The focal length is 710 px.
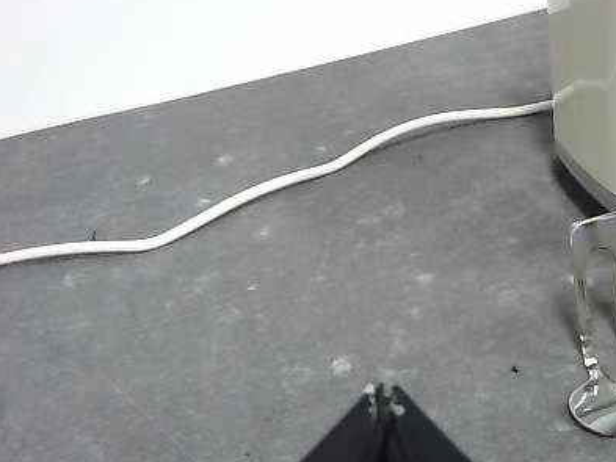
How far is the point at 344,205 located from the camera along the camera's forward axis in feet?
1.499

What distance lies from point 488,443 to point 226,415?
116 millimetres

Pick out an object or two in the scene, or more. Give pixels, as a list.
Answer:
- white power cord (195, 221)

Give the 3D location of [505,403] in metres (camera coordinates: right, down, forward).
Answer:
(0.079, 0.069, 0.276)

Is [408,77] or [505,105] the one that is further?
[408,77]

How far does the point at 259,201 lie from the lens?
1.615 feet

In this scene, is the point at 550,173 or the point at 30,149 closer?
the point at 550,173

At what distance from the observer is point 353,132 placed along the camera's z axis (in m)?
0.563

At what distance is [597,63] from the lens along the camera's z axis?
1.066ft

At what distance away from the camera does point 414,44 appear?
726mm

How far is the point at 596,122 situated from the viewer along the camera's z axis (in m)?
0.342

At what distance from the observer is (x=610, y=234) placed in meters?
0.266

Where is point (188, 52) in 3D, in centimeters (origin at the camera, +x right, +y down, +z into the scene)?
(-11.5, -17.5, 72.6)

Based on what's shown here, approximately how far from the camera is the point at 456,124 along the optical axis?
531mm

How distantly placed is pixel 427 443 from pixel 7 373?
0.331 metres

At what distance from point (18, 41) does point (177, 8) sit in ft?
0.476

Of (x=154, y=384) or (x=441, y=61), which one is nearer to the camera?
(x=154, y=384)

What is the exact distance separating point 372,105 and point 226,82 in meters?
0.201
